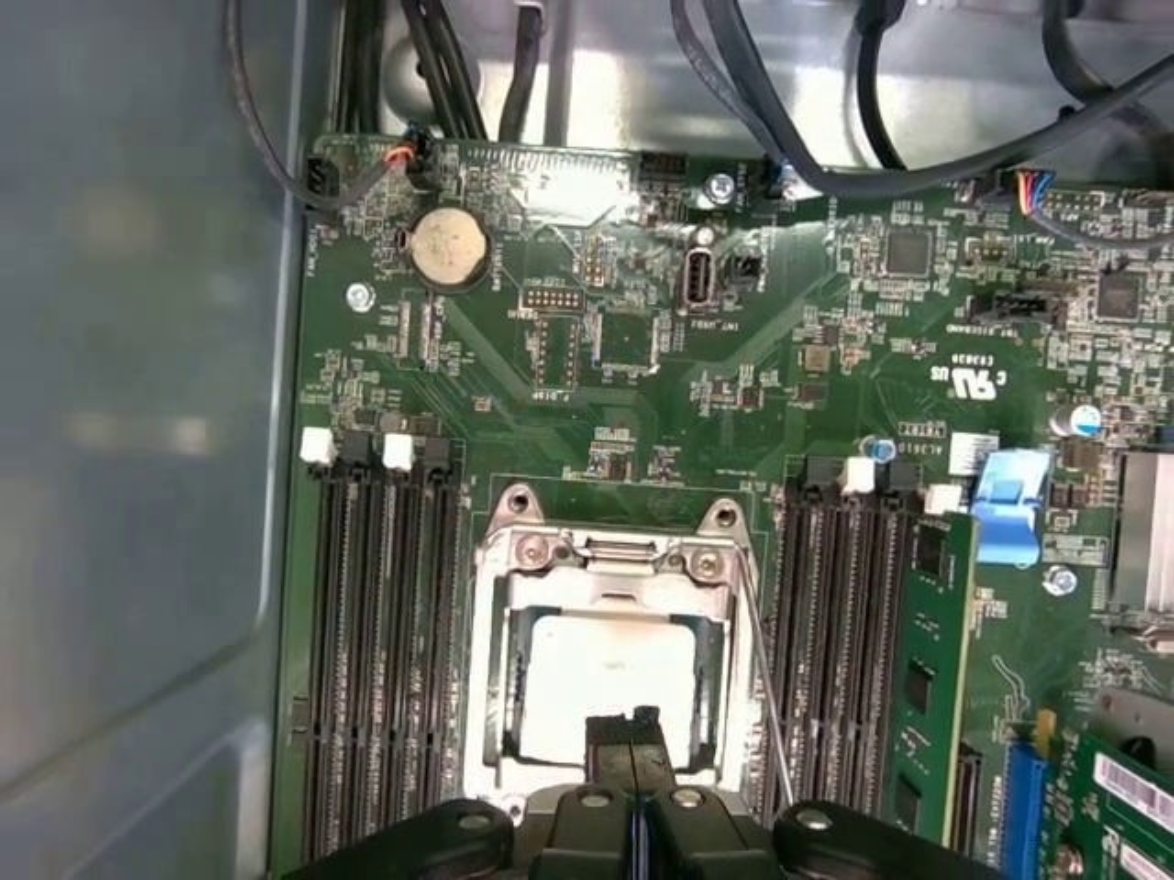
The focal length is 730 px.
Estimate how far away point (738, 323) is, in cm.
19.6
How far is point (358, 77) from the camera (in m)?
0.208
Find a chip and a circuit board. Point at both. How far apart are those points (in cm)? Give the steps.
Chip: at (907, 257), depth ≈ 19.4 cm
Circuit board: at (666, 343), depth ≈ 19.6 cm
Difference across the image ≈ 6.9 cm
Depth difference = 19.6 − 19.4 = 0.2 cm
Total distance = √(difference across the image² + depth difference²) = √(6.9² + 0.2²) = 6.9 cm
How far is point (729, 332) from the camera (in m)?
0.196
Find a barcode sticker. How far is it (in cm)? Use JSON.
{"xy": [1134, 796], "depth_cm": 15.8}
